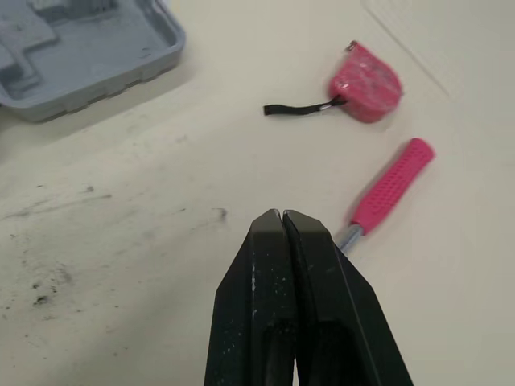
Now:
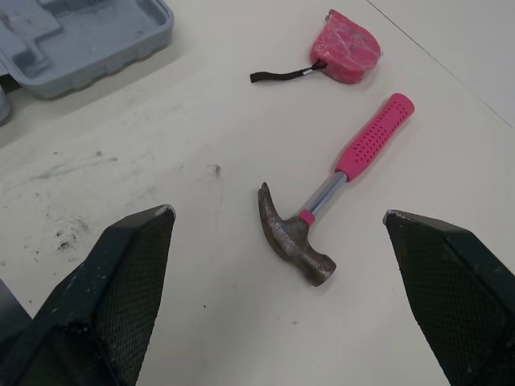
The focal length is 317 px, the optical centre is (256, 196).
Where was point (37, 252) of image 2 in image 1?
[7, 307]
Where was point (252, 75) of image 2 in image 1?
[266, 108]
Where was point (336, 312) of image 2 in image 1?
out of view
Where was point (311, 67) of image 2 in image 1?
[330, 103]
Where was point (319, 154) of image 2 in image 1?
[333, 201]
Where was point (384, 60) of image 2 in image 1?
[405, 100]
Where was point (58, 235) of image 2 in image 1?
[35, 287]
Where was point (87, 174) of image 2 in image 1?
[74, 214]
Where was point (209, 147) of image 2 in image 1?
[216, 188]
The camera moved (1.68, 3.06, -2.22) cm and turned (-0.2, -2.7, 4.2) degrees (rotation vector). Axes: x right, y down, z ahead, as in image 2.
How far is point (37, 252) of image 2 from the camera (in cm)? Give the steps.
Match in image 1: (7, 307)
Lens distortion: small
With the camera's turn undone = (7, 307) rotated by (0.2, 2.7, -4.2) degrees = (39, 319)
Shift in y = 319 - 252 = 67 px
Pixels from centre = 319 - 196 = 123 px
Depth = (focal length * move down - pixels from centre * move ahead) / shift = (317 * 3.06 - 123 * (-2.22)) / 67 = (970.02 - (-273.06)) / 67 = 1243.08 / 67 = 18.6 cm
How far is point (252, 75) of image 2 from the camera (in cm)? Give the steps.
Match in image 1: (266, 108)
Lens distortion: small
With the camera's turn undone = (266, 108) rotated by (0.2, 2.7, -4.2) degrees = (274, 106)
Shift in y = 106 - 75 = 31 px
Pixels from centre = 106 - 196 = -90 px
Depth = (focal length * move down - pixels from centre * move ahead) / shift = (317 * 3.06 - (-90) * (-2.22)) / 31 = (970.02 - 199.8) / 31 = 770.22 / 31 = 24.8 cm
